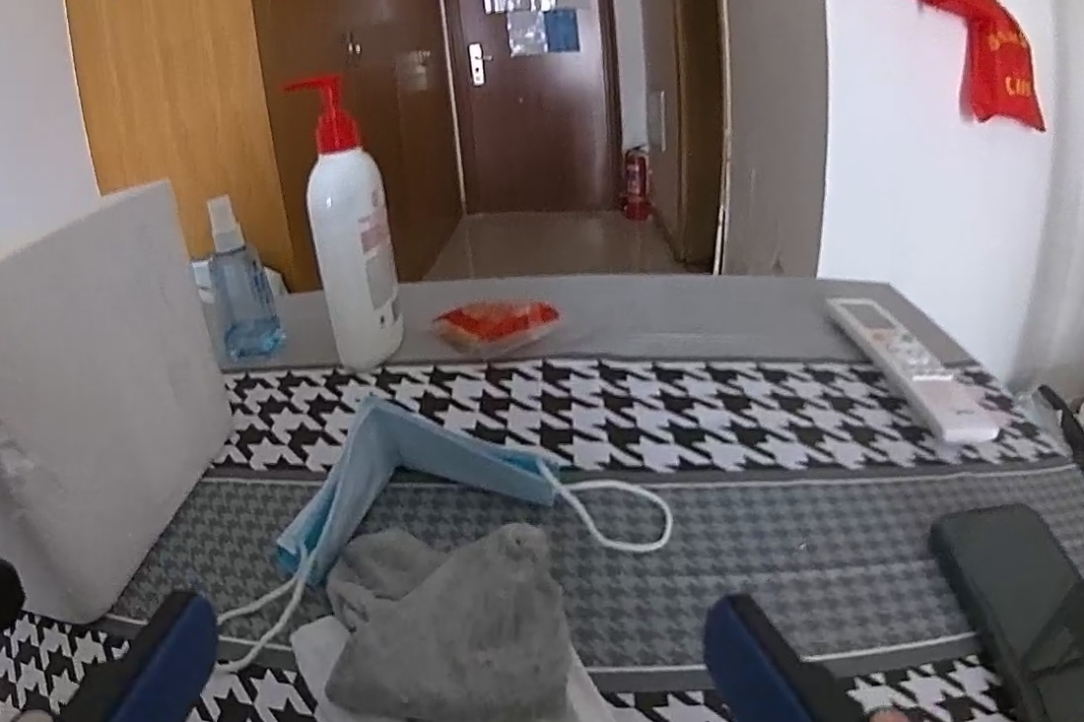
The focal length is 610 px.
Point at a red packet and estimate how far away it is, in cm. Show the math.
Location: (499, 324)
Edges: (438, 332), (559, 317)
Apparent span = sqrt((559 - 438)^2 + (332 - 317)^2) = 122 px
Actual span: about 8.6 cm
Depth = focal length * actual span / apparent span = 610 * 8.6 / 122 = 43.0 cm
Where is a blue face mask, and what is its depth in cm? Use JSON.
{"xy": [369, 448], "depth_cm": 27.6}
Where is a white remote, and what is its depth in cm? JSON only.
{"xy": [917, 366], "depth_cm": 30.4}
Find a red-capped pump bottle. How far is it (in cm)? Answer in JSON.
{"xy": [356, 248], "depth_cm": 36.5}
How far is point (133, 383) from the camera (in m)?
0.259
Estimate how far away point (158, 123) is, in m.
1.284
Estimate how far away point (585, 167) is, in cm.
351.0
